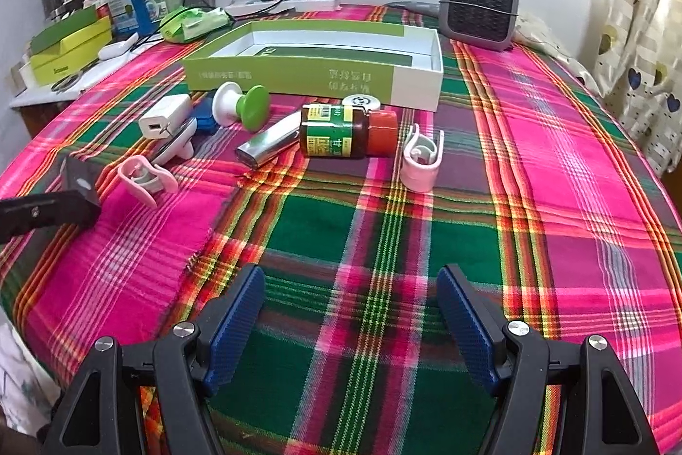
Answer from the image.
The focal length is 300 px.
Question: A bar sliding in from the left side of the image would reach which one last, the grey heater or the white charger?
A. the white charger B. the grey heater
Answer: B.

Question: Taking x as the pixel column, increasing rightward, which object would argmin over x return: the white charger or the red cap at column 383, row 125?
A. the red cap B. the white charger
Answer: B.

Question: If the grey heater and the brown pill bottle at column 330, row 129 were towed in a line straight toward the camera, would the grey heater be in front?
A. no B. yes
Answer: A.

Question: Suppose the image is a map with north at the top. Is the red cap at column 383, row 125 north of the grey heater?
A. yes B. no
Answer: B.

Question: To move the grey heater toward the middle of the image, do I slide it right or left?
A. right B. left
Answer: B.

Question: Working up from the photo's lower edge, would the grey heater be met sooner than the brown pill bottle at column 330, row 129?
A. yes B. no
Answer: B.

